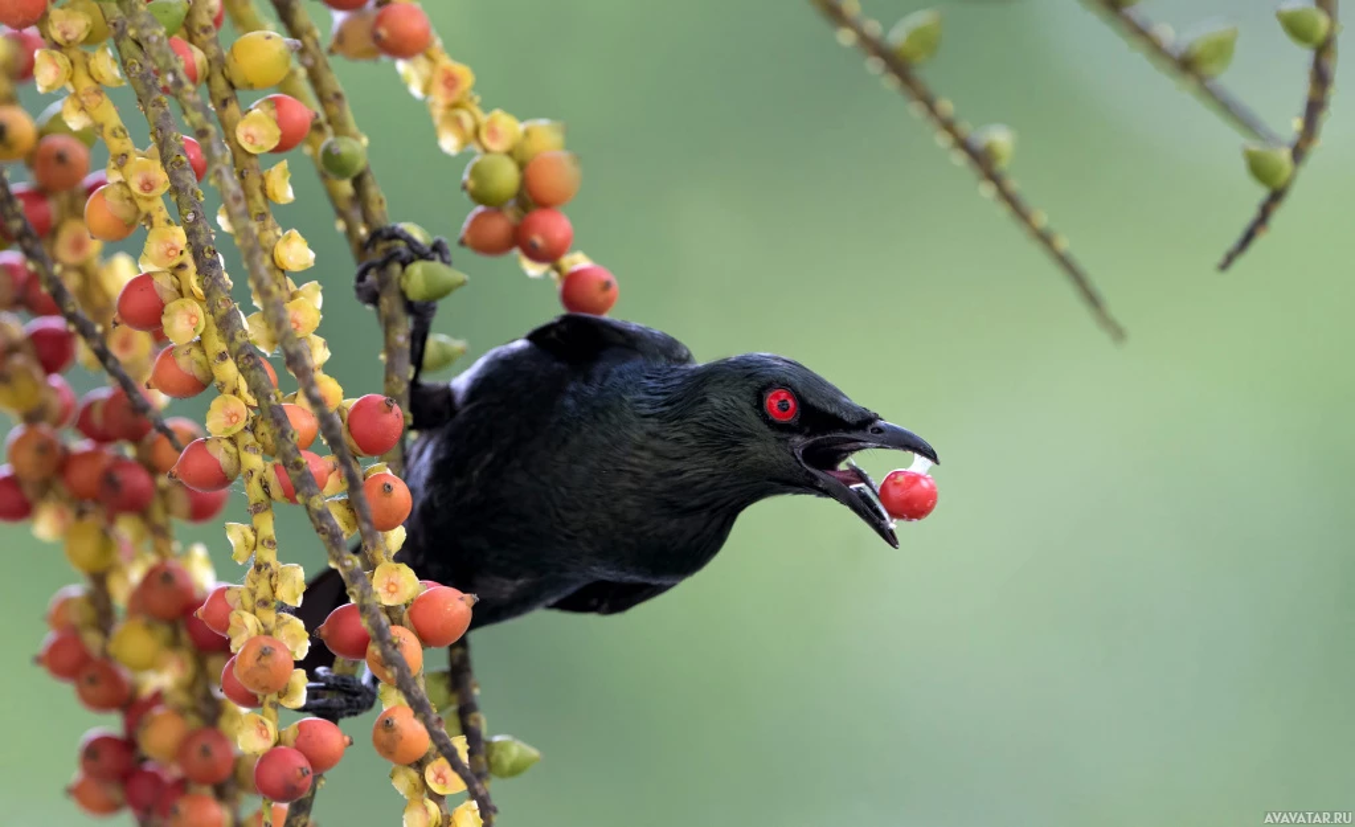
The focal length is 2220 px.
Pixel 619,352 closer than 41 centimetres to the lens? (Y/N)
N

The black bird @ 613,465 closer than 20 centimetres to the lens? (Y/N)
N

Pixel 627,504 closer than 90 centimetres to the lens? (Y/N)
Y

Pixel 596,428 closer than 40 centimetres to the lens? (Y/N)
N

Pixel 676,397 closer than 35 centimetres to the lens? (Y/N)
N

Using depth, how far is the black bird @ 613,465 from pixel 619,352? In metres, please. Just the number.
0.035

